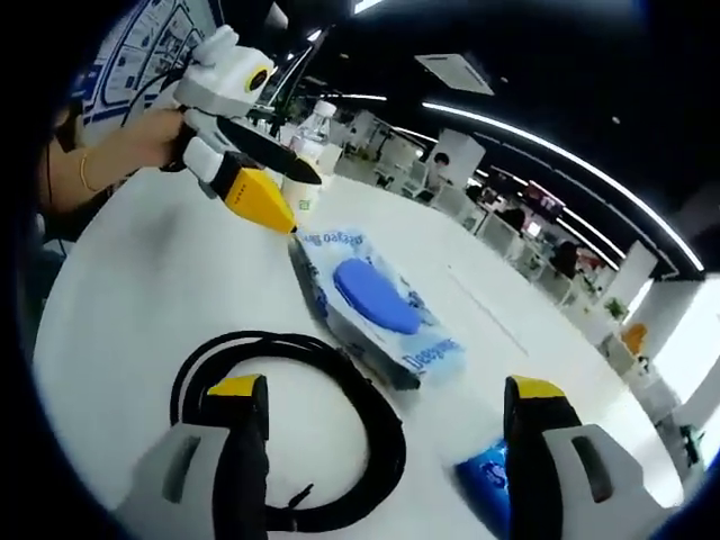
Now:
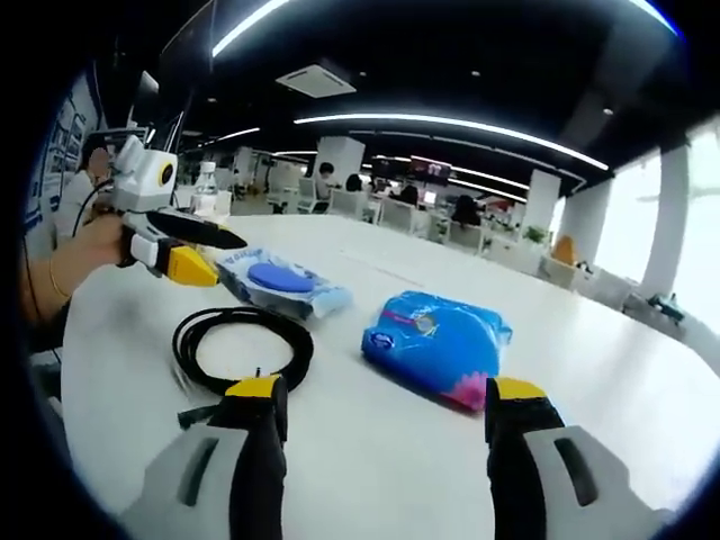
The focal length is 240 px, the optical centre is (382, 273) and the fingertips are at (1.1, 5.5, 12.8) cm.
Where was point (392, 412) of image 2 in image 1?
out of view
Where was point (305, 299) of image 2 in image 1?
[411, 366]
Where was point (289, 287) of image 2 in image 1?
[386, 320]
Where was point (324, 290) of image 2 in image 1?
[437, 350]
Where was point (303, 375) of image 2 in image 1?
[372, 507]
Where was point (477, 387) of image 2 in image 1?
out of view
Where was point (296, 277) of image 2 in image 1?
[397, 300]
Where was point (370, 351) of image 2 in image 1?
[475, 478]
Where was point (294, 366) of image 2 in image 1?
[360, 493]
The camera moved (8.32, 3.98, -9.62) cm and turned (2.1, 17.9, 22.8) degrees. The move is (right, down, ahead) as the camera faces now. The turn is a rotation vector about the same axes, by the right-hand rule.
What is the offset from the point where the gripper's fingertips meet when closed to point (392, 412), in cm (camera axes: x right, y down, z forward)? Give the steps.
Same point in image 1: out of view, so can't triangulate
Estimated depth ≈ 17.0 cm
Right of the camera ≈ 0.8 cm
Down from the camera ≈ 11.2 cm
From the fingertips = (right, down, depth) - fingertips = (0.8, 11.2, 17.0) - (1.1, 5.5, 12.8) = (-0.3, 5.7, 4.2) cm
If I closed now, would that point be between the fingertips? no
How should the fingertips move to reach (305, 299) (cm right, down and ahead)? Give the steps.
Same point in image 1: (411, 366)
Lens distortion: small
With the camera's turn undone = (411, 366) rotated by (-2.1, -17.9, -22.8) degrees = (373, 371)
Parallax in y = 371 - 299 = 72 px
Pixels from centre = 371 - 273 = 98 px
Depth = (focal length · move down - pixels from centre · move ahead) / parallax = (240 · 3.98 - 98 · (-9.62)) / 72 = (955.2 - (-942.76)) / 72 = 1897.96 / 72 = 26.4 cm
Right of the camera ≈ -8.8 cm
Down from the camera ≈ 3.0 cm
From the fingertips = (right, down, depth) - fingertips = (-8.8, 3.0, 26.4) - (1.1, 5.5, 12.8) = (-9.9, -2.5, 13.6) cm
If I closed now, would that point be between the fingertips? no
